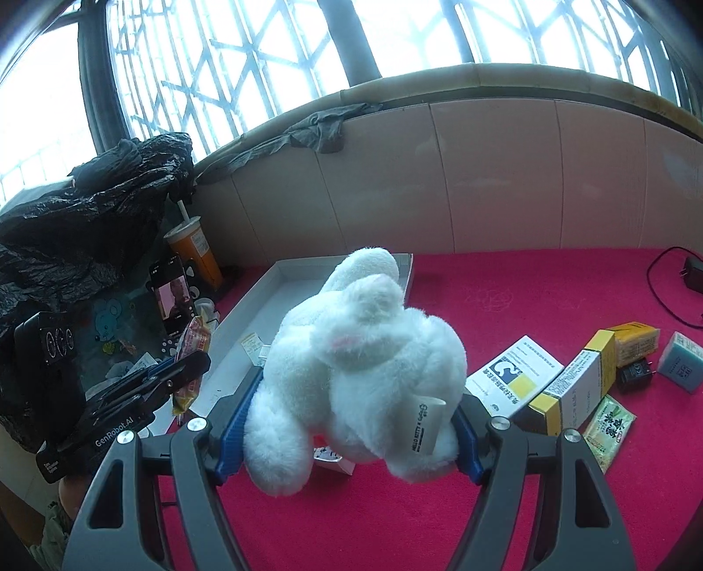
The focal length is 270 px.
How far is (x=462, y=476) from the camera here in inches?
6.84

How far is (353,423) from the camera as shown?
77 mm

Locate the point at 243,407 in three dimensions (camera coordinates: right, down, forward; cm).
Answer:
(-3.7, 3.9, 8.6)

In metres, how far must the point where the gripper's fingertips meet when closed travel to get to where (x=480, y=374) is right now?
0.126

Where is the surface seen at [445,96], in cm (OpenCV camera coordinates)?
(14.9, -30.8, 30.8)

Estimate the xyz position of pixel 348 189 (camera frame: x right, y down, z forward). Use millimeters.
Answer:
(0, -183, 429)

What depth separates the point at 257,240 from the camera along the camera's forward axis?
1.844 feet

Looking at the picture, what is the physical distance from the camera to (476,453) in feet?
0.211

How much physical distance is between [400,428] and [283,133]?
0.491 meters

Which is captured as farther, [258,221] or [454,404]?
[258,221]

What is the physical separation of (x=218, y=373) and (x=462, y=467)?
364 mm

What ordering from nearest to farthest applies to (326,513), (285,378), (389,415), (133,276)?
(389,415), (285,378), (326,513), (133,276)

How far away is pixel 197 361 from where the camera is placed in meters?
0.181

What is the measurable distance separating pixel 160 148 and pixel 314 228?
1.271 feet

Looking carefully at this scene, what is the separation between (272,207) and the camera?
499 mm

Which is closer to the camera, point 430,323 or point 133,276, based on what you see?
point 430,323

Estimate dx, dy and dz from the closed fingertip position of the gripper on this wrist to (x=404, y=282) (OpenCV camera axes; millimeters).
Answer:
(84, -61, 277)

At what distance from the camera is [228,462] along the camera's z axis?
0.220 ft

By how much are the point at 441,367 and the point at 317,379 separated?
0.040 meters

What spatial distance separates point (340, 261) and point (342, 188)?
125 mm

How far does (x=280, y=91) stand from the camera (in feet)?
1.728

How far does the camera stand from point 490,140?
1.000 ft

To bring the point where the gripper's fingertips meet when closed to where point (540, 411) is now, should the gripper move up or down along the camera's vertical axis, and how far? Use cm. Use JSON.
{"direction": "down", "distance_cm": 4.4}

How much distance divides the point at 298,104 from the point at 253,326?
0.544 m

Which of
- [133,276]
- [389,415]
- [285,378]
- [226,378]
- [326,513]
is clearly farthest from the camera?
[133,276]

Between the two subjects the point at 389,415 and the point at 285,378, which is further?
the point at 285,378

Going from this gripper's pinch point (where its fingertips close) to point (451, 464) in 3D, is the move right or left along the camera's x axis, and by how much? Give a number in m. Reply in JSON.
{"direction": "right", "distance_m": 0.033}
